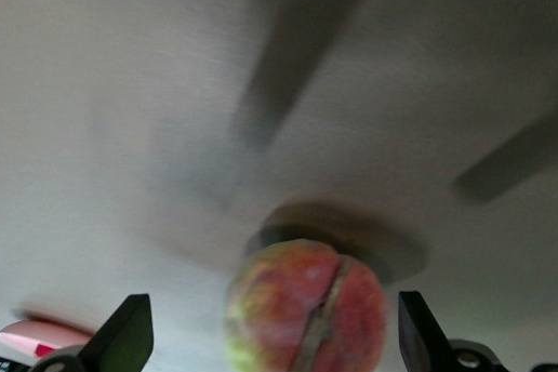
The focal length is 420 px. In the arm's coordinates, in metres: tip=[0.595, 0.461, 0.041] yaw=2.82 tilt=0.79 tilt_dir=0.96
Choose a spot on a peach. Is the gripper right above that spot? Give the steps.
Peach: pixel (306, 318)
Where the gripper would land: (303, 210)
Offset right in the image ≈ 0.013 m
Offset up in the image ≈ -0.016 m
Image right, in the arm's axes = (cos(yaw), sin(yaw)) = (cos(2.82), sin(2.82)) = (-0.949, 0.316)
Image up, in the arm's axes = (-sin(yaw), cos(yaw)) = (-0.316, -0.949)
Move = offset right × image right + offset up × image up = 0.013 × (-0.949, 0.316) + (-0.016) × (-0.316, -0.949) = (-0.007, 0.019) m
Goal = tip + move = (0.595, 0.461) + (-0.007, 0.019) = (0.588, 0.480) m
Distance to move = √((-0.007)² + 0.019²) = 0.02025 m
Lined up (within 0.02 m)? 0.02025 ≥ 0.02, so no
